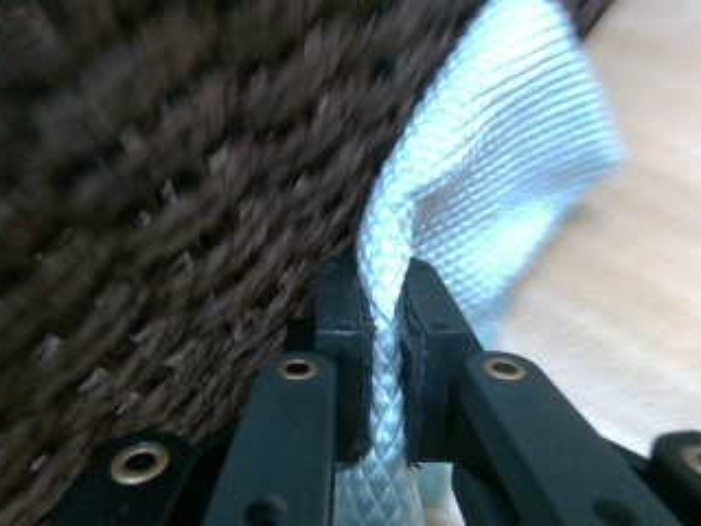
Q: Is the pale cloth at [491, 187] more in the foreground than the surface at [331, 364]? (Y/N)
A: N
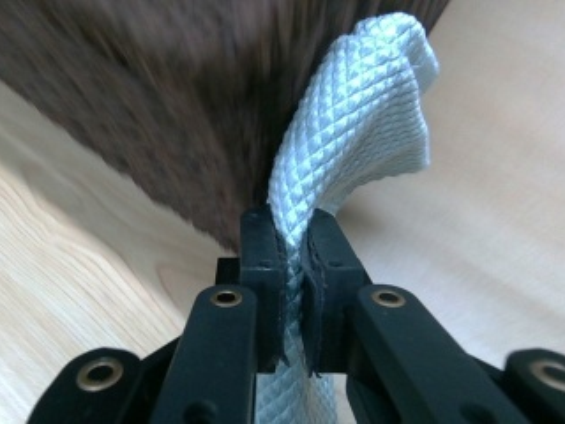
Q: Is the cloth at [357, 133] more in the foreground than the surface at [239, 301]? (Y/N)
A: N
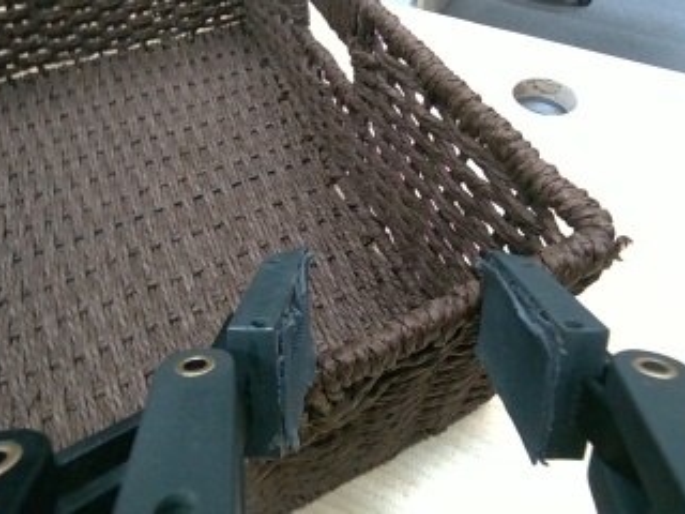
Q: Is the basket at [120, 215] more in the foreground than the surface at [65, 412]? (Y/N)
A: N
